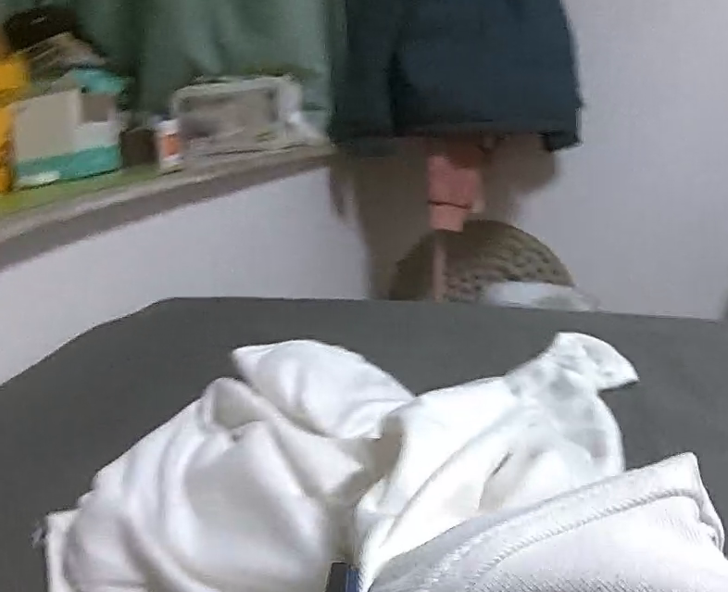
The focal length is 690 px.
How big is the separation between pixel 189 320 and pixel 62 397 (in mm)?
245

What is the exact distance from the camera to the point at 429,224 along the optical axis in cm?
179.5

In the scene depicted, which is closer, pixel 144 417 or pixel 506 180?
pixel 144 417

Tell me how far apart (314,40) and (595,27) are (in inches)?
29.46

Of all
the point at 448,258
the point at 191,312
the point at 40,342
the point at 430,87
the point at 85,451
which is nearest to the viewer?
the point at 85,451

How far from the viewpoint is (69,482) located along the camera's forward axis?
0.457 metres

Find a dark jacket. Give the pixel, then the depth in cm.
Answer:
(457, 12), 137.1 cm

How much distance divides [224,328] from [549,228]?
1231 mm

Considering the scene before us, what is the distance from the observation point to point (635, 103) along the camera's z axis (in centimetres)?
167.1

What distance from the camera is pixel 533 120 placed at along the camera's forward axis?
1406mm

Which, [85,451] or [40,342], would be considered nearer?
[85,451]

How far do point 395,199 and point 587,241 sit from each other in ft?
1.709

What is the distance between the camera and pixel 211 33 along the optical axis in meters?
1.452

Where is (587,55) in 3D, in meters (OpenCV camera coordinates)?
(0.570, -0.642, 1.675)

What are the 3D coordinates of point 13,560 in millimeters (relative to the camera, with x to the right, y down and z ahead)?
(-218, 155, 367)

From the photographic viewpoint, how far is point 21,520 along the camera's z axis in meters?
0.409

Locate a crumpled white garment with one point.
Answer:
[336, 473]

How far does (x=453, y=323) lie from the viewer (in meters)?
0.790

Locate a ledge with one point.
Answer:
(22, 224)

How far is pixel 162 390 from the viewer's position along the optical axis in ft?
2.026
